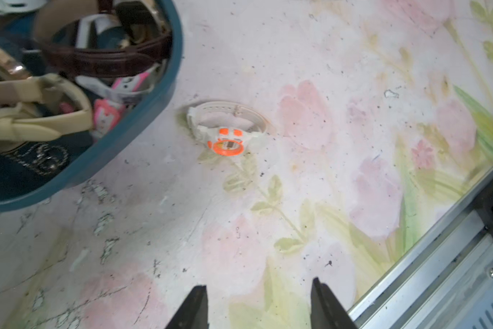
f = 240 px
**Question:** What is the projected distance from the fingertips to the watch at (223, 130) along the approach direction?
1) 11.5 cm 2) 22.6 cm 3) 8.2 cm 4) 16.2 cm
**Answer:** 1) 11.5 cm

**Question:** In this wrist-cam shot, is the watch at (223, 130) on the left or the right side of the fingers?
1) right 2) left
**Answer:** 2) left

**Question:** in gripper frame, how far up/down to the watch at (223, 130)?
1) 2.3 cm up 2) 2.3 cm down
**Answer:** 1) 2.3 cm up

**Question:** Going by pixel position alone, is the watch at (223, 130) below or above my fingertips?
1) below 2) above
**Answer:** 2) above

